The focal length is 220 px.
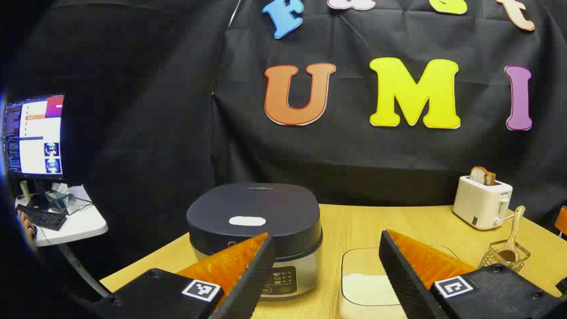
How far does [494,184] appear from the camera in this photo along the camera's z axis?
0.382 meters

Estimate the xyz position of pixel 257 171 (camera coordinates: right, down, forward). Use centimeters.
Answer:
(-11.0, 6.1, 90.6)

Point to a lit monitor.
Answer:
[33,136]

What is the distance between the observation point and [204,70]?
2.939 feet

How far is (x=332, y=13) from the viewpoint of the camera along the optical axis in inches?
27.14

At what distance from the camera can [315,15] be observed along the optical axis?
0.729 meters

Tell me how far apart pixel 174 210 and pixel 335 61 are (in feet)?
3.290

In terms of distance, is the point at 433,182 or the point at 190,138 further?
the point at 190,138

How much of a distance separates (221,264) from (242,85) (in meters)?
0.909

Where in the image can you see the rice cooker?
(255, 231)

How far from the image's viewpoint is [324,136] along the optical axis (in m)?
0.759

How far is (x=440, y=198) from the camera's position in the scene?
0.617 m

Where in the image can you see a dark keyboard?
[42, 217]

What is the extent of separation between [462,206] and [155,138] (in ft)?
3.859

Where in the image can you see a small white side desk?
(77, 223)

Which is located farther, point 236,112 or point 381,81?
point 236,112

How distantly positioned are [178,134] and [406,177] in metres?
0.942

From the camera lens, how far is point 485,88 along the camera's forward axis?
435 mm

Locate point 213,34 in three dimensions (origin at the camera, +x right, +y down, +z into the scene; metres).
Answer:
(-0.399, -0.694, 0.872)

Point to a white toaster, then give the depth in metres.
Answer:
(483,202), 0.370 metres

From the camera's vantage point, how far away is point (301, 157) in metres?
0.800

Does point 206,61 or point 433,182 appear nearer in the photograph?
point 433,182

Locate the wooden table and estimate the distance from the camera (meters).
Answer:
(371, 225), 0.577 meters
